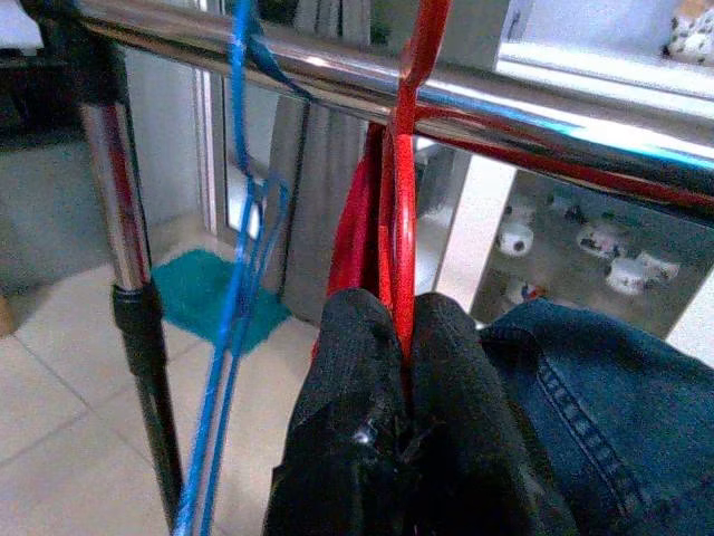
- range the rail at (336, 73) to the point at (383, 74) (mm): 17
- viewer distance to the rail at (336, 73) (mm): 148
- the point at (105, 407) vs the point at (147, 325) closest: point at (147, 325)
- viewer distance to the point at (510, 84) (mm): 124
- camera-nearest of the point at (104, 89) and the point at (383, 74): point at (383, 74)
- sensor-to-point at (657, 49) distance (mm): 749
